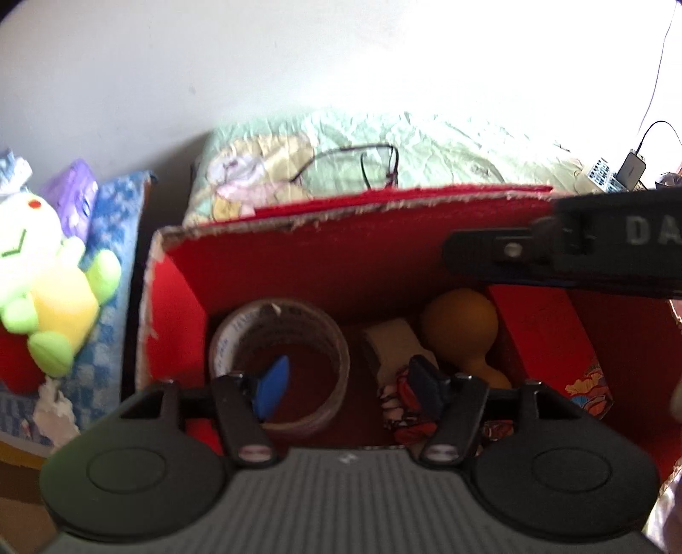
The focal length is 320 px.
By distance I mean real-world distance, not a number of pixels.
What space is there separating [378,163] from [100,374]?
1.322 feet

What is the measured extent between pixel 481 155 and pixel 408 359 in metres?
0.38

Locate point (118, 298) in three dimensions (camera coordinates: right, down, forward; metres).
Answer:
(-0.253, 0.016, 0.276)

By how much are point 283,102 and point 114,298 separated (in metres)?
0.39

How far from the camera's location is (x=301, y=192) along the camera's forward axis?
35.1 cm

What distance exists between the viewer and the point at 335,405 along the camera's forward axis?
164 mm

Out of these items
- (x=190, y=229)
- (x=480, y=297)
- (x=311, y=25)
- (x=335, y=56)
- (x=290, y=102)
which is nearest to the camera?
(x=190, y=229)

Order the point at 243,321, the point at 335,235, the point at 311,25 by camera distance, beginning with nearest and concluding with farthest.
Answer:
1. the point at 335,235
2. the point at 243,321
3. the point at 311,25

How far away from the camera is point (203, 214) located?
0.33 meters

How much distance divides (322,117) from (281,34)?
0.522 feet

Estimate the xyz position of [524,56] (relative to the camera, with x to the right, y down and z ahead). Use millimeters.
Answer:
(328, -433, 421)

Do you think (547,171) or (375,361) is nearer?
(375,361)

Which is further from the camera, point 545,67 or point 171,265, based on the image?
point 545,67

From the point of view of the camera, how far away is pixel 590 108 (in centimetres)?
52.4

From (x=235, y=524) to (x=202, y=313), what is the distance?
0.17 metres

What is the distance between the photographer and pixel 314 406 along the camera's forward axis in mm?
216

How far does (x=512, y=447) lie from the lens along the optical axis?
5.8 centimetres

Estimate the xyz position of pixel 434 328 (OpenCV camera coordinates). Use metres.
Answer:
(0.057, 0.031, 0.213)

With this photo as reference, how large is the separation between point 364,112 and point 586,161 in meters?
0.45

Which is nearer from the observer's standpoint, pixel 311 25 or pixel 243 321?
pixel 243 321

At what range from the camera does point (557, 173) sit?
436mm

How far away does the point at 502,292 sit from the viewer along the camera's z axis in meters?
0.23

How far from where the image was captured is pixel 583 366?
7.72 inches
